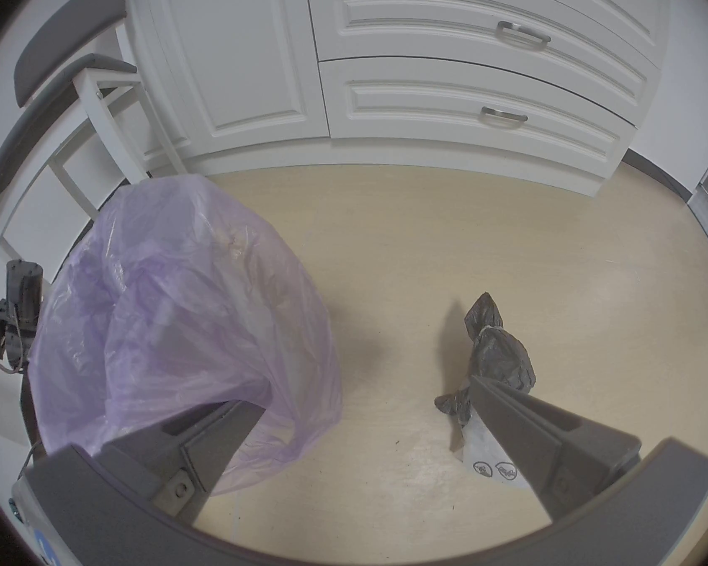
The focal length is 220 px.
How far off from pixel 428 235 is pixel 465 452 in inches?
13.51

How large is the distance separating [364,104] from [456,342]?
0.50m

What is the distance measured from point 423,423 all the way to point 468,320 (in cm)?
13.9

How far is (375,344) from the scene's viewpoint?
11.71 inches

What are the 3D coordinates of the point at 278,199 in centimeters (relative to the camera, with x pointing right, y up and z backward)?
(-18.5, 20.0, -49.5)

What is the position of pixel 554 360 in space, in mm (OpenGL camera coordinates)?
(301, -121, -242)

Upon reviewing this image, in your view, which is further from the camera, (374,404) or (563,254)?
(563,254)

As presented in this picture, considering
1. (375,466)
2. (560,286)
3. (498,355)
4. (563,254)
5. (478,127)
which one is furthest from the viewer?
(478,127)

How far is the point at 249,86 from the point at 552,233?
2.526ft

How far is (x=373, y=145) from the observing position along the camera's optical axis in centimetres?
48.4

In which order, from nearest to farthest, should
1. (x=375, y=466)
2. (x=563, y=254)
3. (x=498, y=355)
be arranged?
(x=498, y=355)
(x=375, y=466)
(x=563, y=254)

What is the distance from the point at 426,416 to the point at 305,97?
0.63 metres

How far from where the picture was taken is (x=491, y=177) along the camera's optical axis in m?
0.47

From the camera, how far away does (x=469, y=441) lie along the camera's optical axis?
18.7 centimetres

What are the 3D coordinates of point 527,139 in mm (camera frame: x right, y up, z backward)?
(401, 332, -352)

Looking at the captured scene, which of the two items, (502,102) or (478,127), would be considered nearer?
(502,102)

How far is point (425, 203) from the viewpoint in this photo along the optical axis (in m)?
0.43

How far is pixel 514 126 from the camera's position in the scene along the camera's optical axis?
13.33 inches

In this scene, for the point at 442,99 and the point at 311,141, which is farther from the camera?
the point at 311,141

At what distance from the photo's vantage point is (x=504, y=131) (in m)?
0.36

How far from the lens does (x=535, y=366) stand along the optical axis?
244 mm

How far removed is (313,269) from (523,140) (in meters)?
0.55

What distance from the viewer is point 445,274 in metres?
0.34
